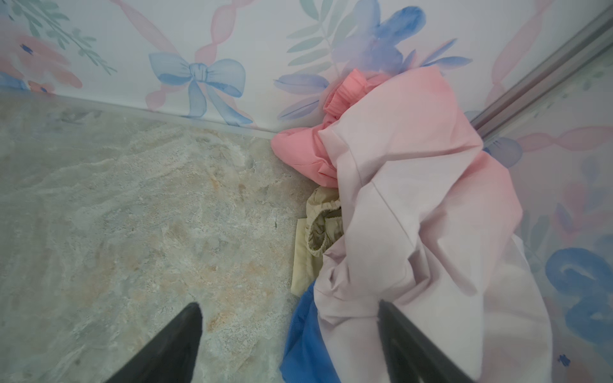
Looking through the camera, point x=477, y=302 is about 0.194 m away.
Point x=271, y=206 and point x=477, y=302 are 0.265 m apart.
Point x=143, y=67 is at a depth of 0.332 m.
From point x=414, y=244 to point x=366, y=143 it is 0.122 m.
The distance of point x=143, y=67 from point x=87, y=348 is about 0.353 m.
Point x=87, y=348 has a depth from the camera of 0.232 m.
